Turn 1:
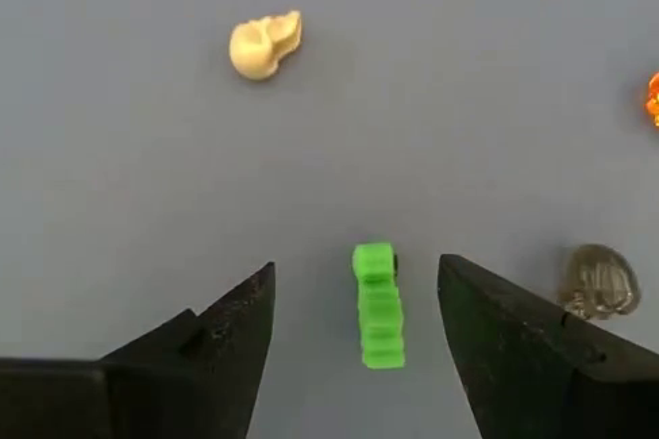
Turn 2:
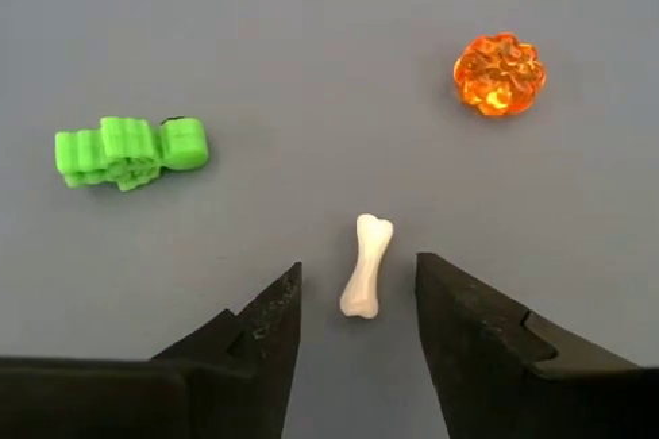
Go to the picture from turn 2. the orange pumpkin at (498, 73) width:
2.3cm
